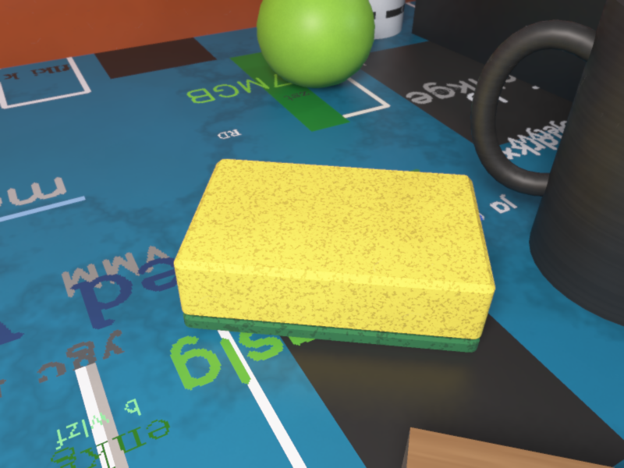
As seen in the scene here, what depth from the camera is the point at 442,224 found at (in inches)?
8.07

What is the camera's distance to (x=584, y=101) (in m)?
0.197

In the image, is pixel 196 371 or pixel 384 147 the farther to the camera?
pixel 384 147

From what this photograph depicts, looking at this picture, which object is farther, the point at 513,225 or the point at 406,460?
the point at 513,225

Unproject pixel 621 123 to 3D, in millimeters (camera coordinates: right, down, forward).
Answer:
(98, -35, 180)

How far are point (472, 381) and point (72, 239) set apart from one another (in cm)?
17.1

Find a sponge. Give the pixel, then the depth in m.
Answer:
(337,256), 0.190 m

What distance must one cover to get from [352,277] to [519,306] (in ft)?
0.247

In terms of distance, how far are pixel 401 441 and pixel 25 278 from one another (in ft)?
0.512

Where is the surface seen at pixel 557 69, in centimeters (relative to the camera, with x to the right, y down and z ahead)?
(15.4, -10.3, 35.7)

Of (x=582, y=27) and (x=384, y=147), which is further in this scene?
(x=384, y=147)

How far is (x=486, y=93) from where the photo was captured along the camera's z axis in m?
0.222

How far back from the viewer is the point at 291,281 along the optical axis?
0.186m

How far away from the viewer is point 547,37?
0.202m

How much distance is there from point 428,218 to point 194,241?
0.084 meters

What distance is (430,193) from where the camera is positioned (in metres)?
0.220

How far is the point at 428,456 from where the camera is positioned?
5.32 inches

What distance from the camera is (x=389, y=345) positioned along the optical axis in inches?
7.87
